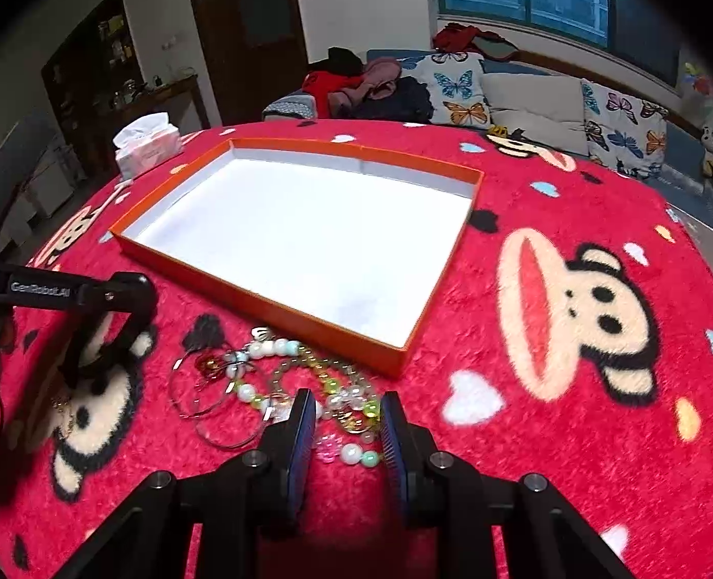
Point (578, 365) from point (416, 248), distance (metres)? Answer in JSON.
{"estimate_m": 0.136}

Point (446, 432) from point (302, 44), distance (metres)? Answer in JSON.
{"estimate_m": 2.295}

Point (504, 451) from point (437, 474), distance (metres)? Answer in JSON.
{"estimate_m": 0.080}

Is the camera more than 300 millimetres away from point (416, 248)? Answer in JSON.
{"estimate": false}

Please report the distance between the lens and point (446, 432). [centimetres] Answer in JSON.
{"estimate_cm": 13.7}

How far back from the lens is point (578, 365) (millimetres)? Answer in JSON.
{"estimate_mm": 149}

